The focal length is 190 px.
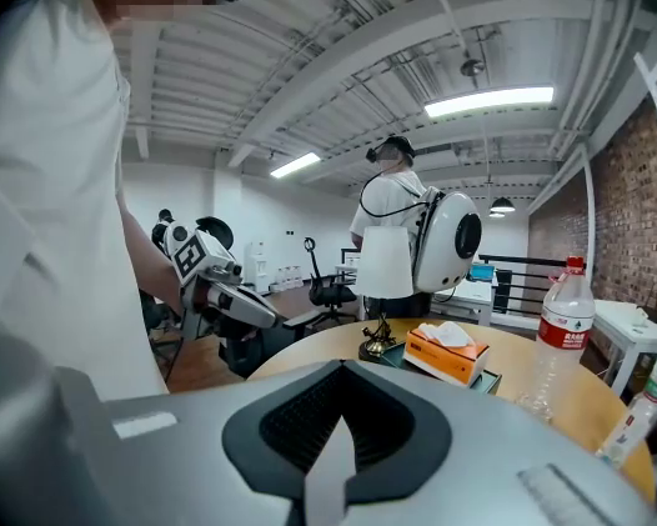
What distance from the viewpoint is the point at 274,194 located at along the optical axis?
3.689 meters

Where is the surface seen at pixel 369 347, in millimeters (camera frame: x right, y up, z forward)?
(115, -248, 506)

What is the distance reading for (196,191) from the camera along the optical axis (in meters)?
2.714

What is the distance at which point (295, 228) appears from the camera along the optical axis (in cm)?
404.0

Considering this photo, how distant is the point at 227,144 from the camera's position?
103.90 inches

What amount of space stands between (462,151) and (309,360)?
152.55 inches

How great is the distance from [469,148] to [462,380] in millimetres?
3759

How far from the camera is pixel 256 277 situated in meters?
3.423

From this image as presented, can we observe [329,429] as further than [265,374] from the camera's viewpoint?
No

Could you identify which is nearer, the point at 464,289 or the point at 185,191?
the point at 464,289

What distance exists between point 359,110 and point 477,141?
199.1 centimetres

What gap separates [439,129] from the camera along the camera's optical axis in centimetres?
203.7

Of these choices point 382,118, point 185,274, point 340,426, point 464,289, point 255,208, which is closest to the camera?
point 185,274

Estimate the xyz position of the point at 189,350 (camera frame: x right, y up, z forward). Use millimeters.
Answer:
(-1433, -865, 1591)

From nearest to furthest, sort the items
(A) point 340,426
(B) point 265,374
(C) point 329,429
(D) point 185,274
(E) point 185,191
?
(C) point 329,429, (D) point 185,274, (A) point 340,426, (B) point 265,374, (E) point 185,191

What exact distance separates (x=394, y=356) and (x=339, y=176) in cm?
440.1

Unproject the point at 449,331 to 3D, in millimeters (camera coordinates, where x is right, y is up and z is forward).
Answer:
(229, -131, 302)

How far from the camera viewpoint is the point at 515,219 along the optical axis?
304.3 cm

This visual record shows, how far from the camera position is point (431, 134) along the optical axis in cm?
212.9

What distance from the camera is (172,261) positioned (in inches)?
8.96

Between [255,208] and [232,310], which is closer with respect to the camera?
[232,310]

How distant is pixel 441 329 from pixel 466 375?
0.329ft

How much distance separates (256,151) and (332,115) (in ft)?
5.162
